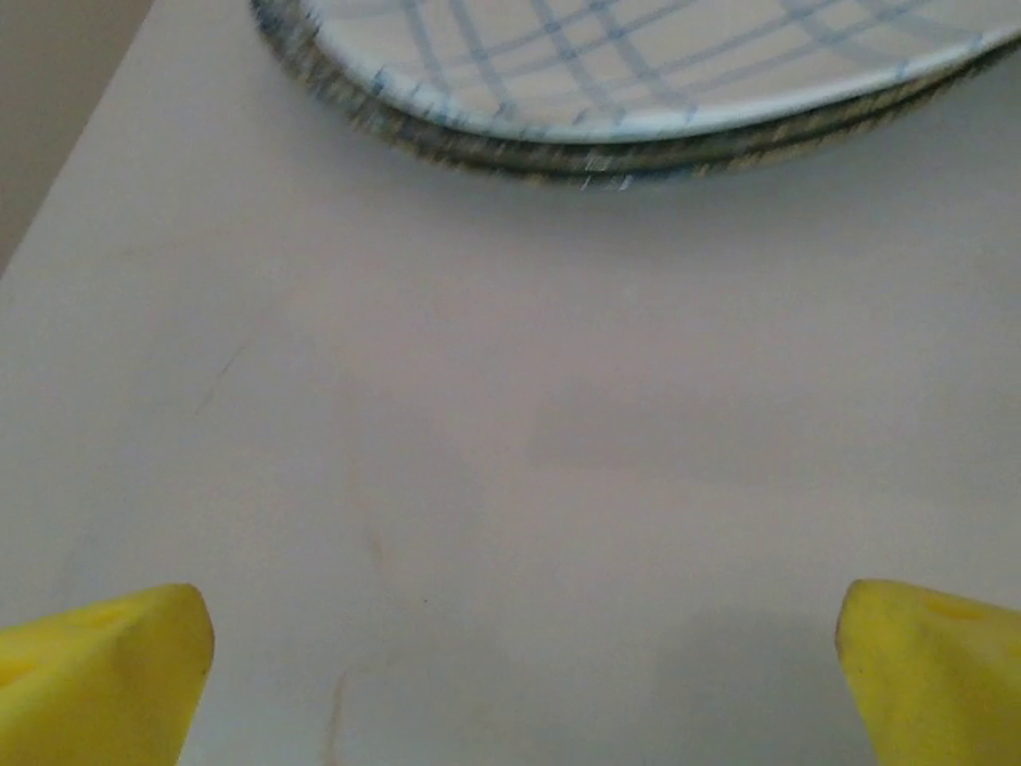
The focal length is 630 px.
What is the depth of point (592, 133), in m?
0.134
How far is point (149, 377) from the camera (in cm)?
19.9
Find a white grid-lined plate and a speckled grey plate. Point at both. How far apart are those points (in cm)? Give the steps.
White grid-lined plate: pixel (536, 71), depth ~ 15.1 cm
Speckled grey plate: pixel (591, 166), depth ~ 14.4 cm
Gap in the image plane ~ 2.8 cm
Depth gap = 15.1 - 14.4 = 0.7 cm
Total distance = sqrt(gap in the image plane**2 + depth gap**2) = sqrt(2.8**2 + 0.7**2) = 2.9 cm
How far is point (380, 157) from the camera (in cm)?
20.7
